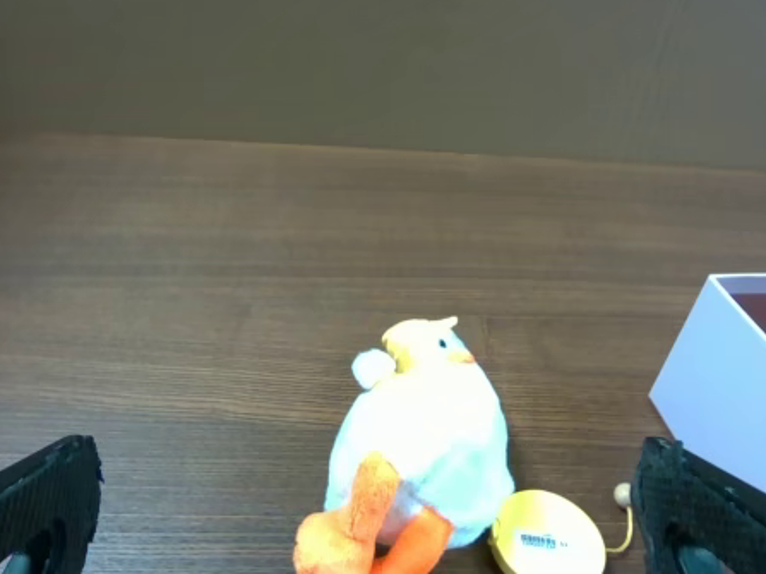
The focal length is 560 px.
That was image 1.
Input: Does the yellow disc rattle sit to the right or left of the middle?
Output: right
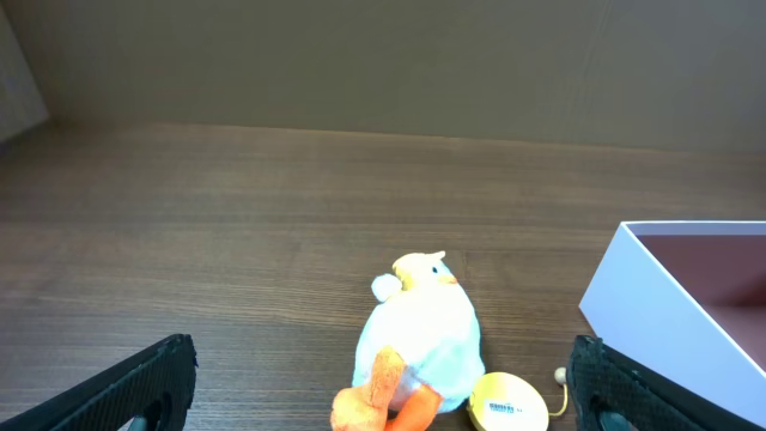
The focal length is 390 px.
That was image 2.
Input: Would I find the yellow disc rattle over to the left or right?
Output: right
